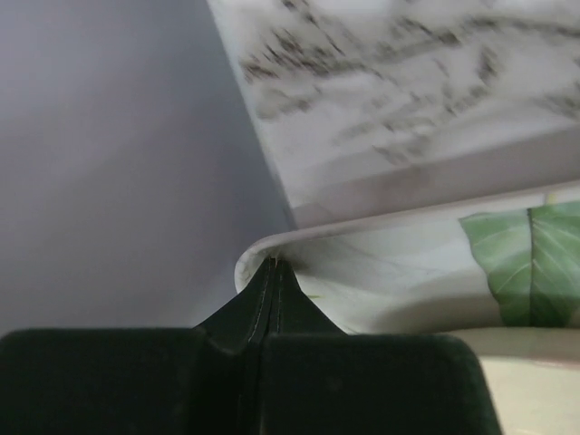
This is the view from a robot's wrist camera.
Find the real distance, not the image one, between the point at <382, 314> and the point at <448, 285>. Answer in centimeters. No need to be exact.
3 cm.
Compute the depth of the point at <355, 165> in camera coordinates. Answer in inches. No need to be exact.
5 in.
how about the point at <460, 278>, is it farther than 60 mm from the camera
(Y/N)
Y.
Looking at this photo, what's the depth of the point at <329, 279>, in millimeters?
134 mm.
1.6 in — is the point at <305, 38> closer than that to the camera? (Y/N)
N.
